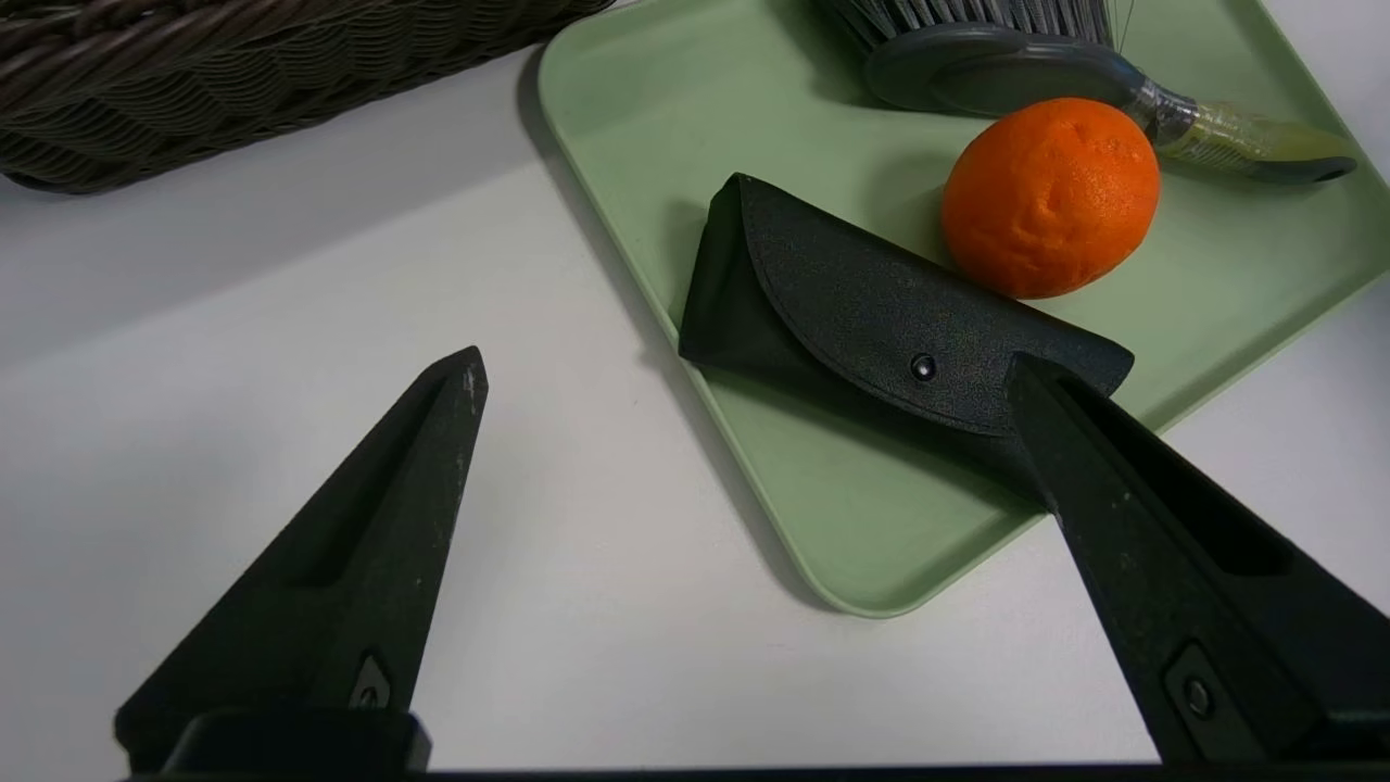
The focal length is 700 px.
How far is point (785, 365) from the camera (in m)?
0.249
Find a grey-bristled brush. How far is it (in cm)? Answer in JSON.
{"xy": [976, 59], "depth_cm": 28.8}
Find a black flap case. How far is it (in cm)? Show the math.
Position in the image: (869, 315)
Edge pixels: (859, 421), (931, 263)
Size in pixels = √((931 − 859)² + (421 − 263)²) = 174 px
Actual size ≈ 6.4 cm
Distance from the camera = focal length × actual size ÷ size in pixels = 700 × 6.4 ÷ 174 = 25.7 cm
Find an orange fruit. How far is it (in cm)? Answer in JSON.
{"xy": [1048, 197], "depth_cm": 24.6}
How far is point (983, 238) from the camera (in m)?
0.268
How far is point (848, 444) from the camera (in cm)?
27.9
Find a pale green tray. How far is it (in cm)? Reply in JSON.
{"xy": [869, 522], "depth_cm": 27.3}
